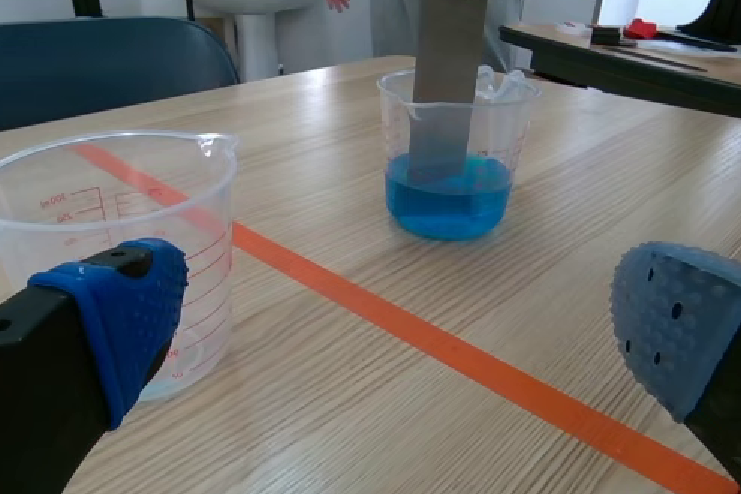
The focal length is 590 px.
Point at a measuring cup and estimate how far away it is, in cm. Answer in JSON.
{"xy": [446, 201], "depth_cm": 34.3}
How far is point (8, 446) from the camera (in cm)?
7.2
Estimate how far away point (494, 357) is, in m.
0.264
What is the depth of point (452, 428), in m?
0.225
